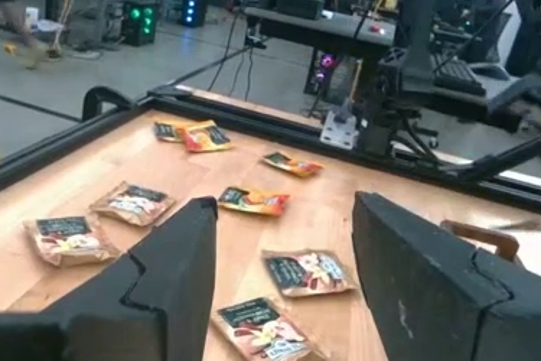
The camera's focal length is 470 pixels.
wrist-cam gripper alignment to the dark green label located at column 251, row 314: 0 millimeters to the left; 200 millimeters down
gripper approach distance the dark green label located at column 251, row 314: 187 millimeters
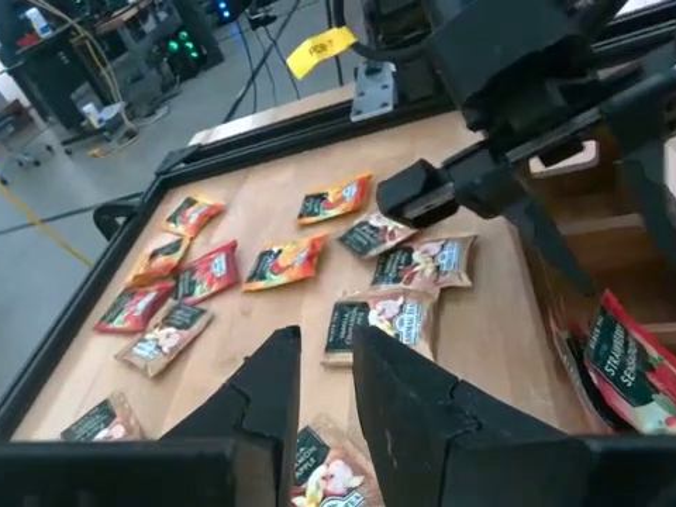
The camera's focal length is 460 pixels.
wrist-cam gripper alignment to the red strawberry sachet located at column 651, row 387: 131 millimeters to the right; 49 millimeters down
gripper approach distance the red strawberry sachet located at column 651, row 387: 48 millimeters
